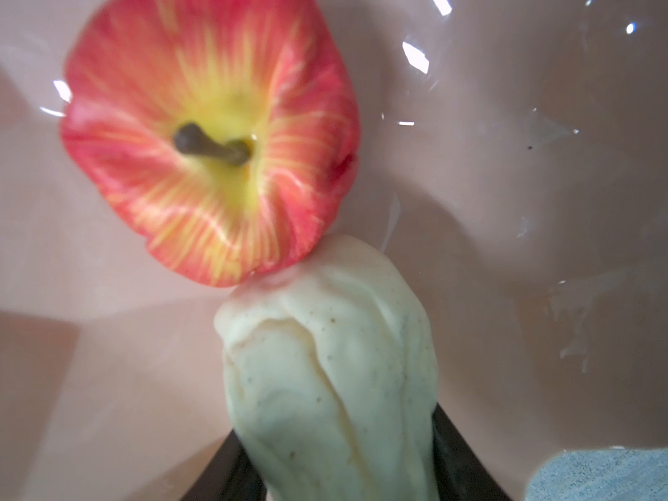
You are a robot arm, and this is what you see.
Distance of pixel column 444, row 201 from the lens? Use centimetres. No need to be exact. 10 centimetres
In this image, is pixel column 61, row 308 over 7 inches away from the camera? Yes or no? no
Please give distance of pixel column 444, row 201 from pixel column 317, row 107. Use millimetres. 65 millimetres
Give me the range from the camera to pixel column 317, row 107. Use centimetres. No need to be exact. 5 centimetres
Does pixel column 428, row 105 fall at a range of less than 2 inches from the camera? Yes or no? no
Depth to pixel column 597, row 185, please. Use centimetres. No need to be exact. 9 centimetres
